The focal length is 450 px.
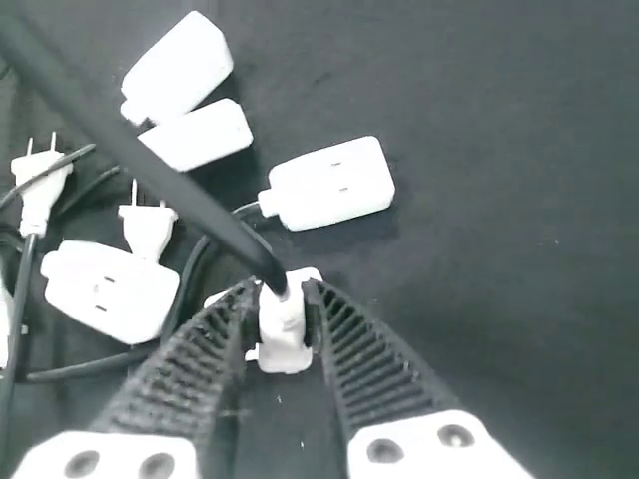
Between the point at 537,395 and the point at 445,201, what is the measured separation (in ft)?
0.29

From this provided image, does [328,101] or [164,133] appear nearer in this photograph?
[164,133]

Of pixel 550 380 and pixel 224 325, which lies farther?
pixel 550 380

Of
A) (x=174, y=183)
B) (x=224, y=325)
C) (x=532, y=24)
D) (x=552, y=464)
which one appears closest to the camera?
(x=174, y=183)

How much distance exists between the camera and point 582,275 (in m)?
0.19

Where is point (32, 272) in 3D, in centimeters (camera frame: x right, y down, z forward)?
(-12.7, 1.8, 20.6)

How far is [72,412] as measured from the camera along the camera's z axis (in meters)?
0.19

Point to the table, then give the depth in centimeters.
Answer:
(499, 150), 21.1 centimeters

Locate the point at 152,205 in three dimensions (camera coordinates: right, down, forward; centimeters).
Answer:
(-7.5, -1.3, 21.2)

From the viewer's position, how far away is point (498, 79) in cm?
22.2

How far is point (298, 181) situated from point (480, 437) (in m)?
0.13

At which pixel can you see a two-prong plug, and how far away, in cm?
(282, 341), 12.0 cm

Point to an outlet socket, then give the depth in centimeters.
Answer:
(329, 185), 19.2 centimeters

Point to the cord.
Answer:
(121, 135)

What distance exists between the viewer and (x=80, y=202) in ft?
0.71

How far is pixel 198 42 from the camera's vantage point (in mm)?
203

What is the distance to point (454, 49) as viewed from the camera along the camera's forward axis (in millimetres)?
229

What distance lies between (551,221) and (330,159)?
10.1 cm

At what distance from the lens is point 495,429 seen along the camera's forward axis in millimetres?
177

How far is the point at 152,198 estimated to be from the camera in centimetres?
21.4
